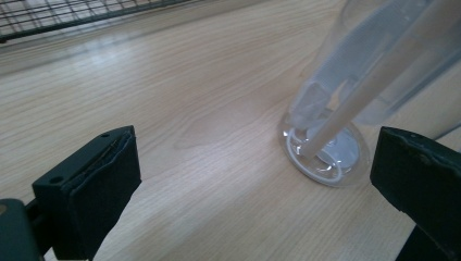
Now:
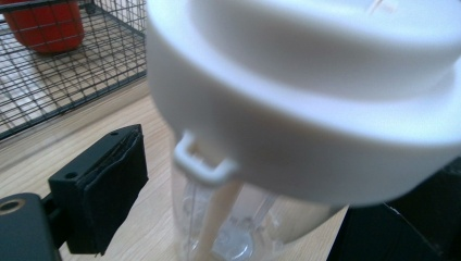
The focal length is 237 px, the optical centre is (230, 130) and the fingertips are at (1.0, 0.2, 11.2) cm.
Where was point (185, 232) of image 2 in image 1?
[292, 127]
